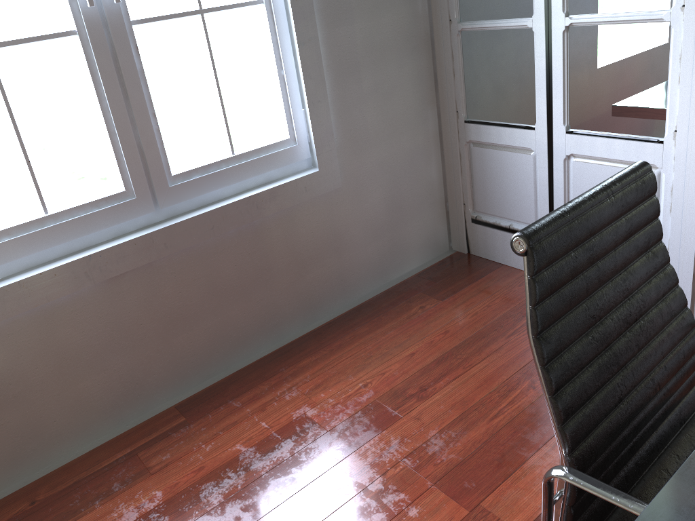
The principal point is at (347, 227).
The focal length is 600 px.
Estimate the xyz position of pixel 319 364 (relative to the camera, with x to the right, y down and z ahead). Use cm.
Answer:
(-12, 57, 247)

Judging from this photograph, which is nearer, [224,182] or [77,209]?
[77,209]

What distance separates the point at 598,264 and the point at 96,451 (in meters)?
1.90

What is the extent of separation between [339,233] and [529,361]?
3.31 ft

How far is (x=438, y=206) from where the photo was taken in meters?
3.19

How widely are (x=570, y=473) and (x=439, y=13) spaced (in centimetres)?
230

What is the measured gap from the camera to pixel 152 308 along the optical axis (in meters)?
2.29

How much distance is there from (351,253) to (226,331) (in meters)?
0.71

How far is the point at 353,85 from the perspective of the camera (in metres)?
2.66

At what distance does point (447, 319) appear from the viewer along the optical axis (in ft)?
8.70

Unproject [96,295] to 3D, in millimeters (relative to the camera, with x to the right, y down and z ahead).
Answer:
(-897, 244, 2143)

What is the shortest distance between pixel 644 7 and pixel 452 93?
3.16 feet

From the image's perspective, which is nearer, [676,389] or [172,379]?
[676,389]

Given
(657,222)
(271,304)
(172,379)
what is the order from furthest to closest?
(271,304)
(172,379)
(657,222)

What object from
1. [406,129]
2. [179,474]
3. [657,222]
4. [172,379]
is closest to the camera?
[657,222]

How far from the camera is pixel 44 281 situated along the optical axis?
2018mm

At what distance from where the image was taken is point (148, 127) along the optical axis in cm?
220

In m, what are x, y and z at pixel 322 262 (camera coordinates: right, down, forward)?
(-0.11, 0.16, 2.77)

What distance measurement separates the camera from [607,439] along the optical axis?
1050 mm

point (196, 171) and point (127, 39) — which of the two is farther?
point (196, 171)

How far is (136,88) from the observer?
84.3 inches

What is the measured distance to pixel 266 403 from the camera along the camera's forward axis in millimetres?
2287

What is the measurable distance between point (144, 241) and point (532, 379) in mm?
1506
